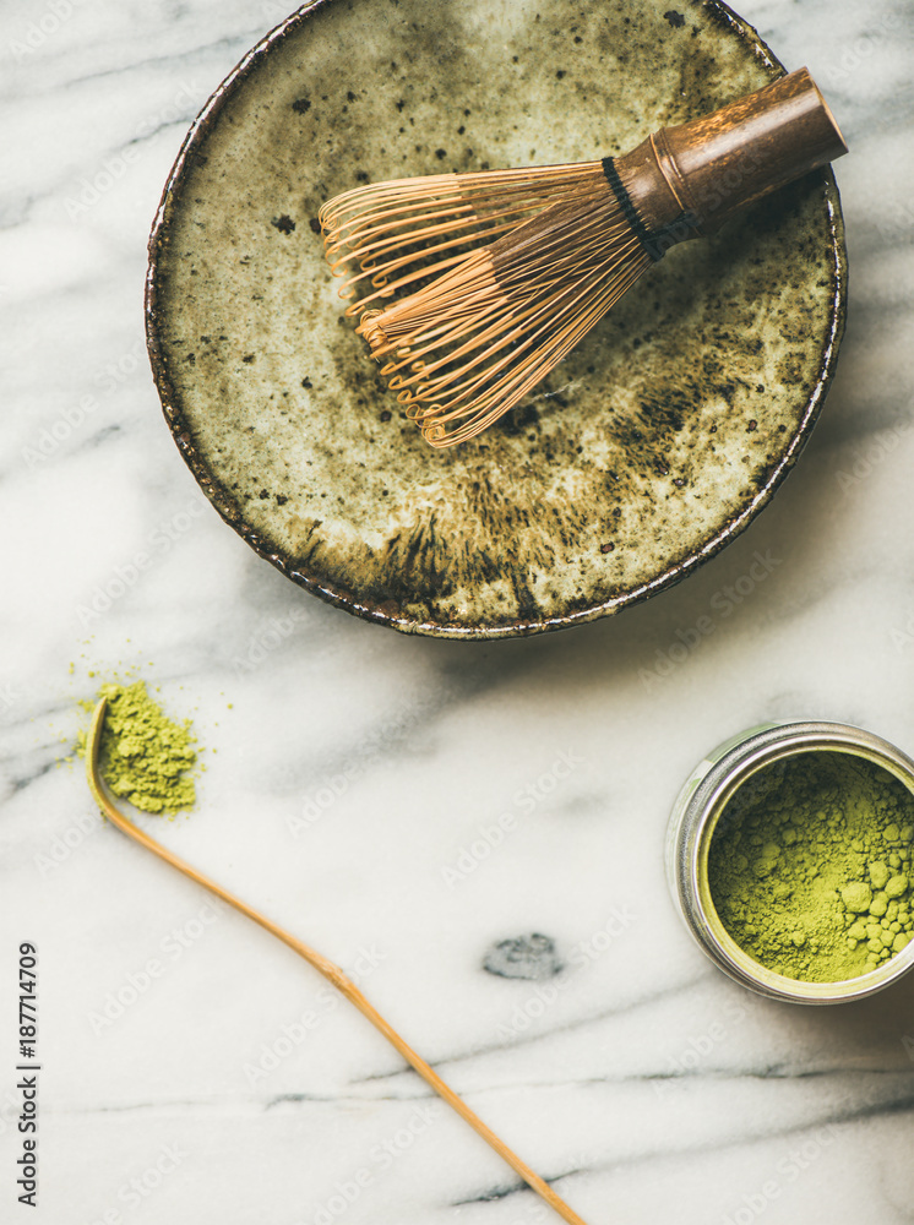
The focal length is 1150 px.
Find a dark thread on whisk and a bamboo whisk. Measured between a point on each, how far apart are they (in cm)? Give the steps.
Dark thread on whisk: pixel (638, 227), depth: about 23.3 cm
Bamboo whisk: pixel (544, 249), depth: about 23.5 cm
Gap across the image: about 1.9 cm
Depth gap = 23.5 - 23.3 = 0.2 cm
Distance = sqrt(gap across the image^2 + depth gap^2) = sqrt(1.9^2 + 0.2^2) = 1.9 cm
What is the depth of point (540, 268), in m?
0.238
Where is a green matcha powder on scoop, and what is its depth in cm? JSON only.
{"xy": [146, 751], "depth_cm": 27.2}
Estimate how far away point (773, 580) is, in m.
0.273
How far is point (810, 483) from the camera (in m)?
0.272
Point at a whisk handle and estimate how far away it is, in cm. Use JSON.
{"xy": [728, 159], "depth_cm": 22.4}
